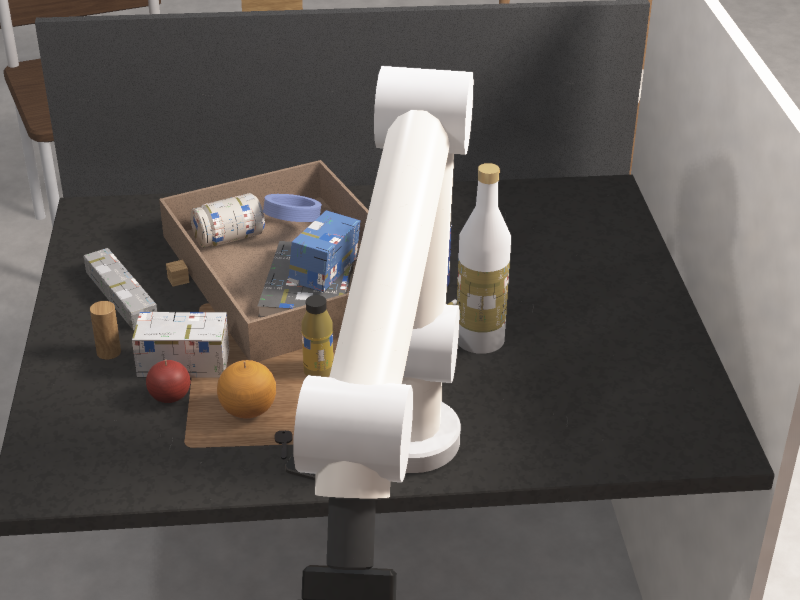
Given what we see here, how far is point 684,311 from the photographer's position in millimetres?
2099

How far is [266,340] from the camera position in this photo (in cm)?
197.0

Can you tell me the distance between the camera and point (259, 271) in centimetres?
217.8

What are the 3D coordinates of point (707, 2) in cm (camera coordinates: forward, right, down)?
(198.3, 46.3, -44.8)

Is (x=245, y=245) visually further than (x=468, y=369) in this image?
Yes

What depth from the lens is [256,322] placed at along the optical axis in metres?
1.94

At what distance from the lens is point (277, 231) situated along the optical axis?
2.28m

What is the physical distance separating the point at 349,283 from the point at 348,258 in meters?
0.04

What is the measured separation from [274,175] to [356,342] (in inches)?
37.68

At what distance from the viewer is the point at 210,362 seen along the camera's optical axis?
193.5 cm

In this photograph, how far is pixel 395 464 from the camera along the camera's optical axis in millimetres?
1338

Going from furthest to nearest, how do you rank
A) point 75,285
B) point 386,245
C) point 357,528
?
point 75,285
point 386,245
point 357,528

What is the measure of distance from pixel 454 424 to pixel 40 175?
2.38 m

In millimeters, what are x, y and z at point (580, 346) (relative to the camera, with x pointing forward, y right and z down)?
(2021, 277, 71)

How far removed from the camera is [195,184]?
248.4cm

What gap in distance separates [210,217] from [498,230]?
547 mm

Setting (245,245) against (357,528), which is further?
(245,245)
